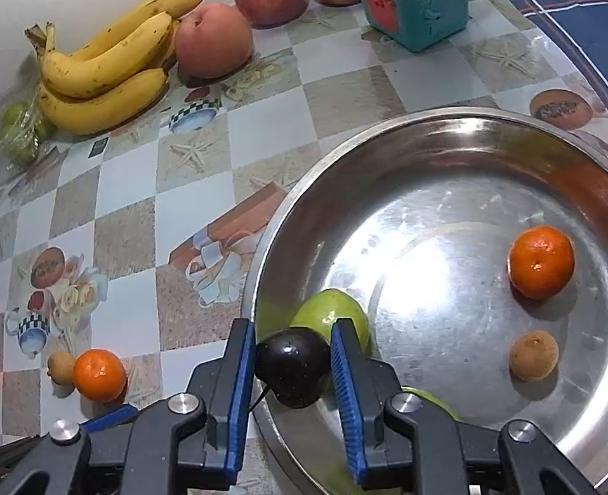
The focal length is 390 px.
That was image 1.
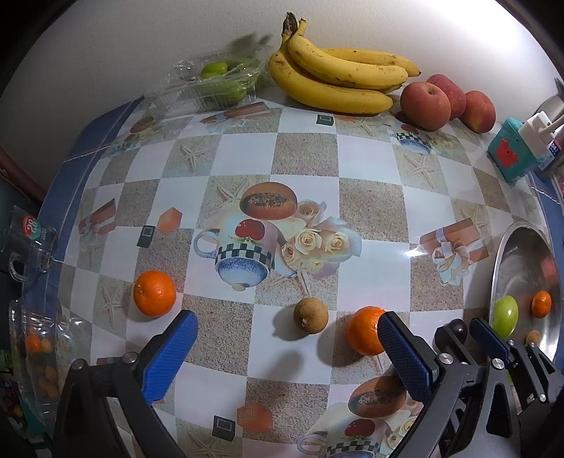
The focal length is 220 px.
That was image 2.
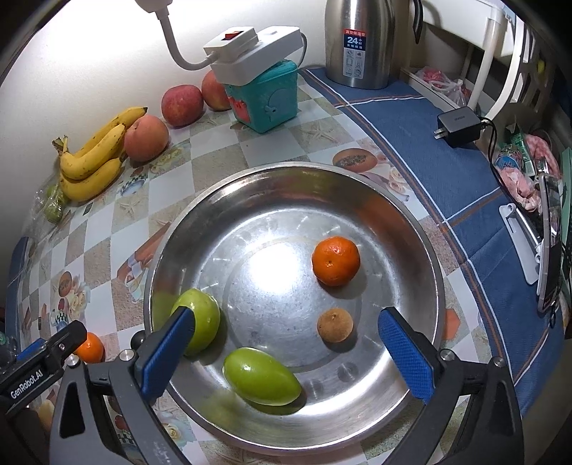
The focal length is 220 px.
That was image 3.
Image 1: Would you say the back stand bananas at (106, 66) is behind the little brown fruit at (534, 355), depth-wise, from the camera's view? Yes
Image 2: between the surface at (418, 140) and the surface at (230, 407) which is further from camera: The farther one is the surface at (418, 140).
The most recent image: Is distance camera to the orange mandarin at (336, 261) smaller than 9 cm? No
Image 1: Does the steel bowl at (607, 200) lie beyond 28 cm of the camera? No
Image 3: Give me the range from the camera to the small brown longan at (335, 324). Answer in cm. It's roughly 13.9 cm from the lens.
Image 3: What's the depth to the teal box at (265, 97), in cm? The camera is 20.9 cm from the teal box at (265, 97).
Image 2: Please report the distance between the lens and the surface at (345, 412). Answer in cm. About 13.4 cm from the camera.
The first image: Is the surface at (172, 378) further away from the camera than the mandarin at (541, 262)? Yes
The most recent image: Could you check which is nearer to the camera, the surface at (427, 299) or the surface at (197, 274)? The surface at (427, 299), it seems.
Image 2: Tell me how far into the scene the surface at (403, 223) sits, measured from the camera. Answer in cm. The surface at (403, 223) sits about 17.9 cm away.
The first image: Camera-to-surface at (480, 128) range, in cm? Maybe 20.5 cm.
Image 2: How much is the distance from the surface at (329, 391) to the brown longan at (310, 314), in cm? About 7.0 cm, straight-line.
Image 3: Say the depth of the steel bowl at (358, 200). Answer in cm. 17.9 cm, roughly.
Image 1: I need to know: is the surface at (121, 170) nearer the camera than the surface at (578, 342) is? No
